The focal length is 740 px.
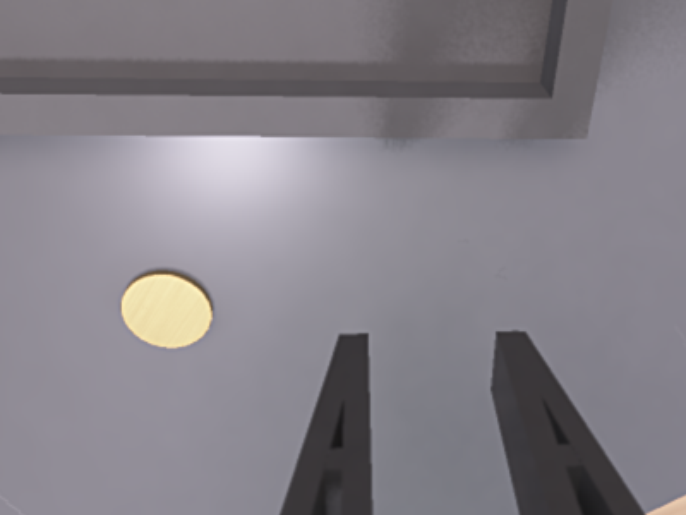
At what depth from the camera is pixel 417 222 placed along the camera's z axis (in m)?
0.16

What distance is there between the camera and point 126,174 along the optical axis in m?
0.16

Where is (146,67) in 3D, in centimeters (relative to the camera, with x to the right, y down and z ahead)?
(-3.7, -3.6, 14.1)

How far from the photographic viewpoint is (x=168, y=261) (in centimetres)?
16.7

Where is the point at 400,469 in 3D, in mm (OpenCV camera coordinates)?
(16, 58, 201)

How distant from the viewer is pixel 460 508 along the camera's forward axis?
0.21m

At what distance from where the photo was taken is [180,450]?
19.7cm

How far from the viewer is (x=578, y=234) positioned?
0.16 metres

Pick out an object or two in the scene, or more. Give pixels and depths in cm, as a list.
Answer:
- coin (167, 309): 17.1 cm

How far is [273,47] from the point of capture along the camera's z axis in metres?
0.14

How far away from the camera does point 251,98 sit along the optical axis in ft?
0.44
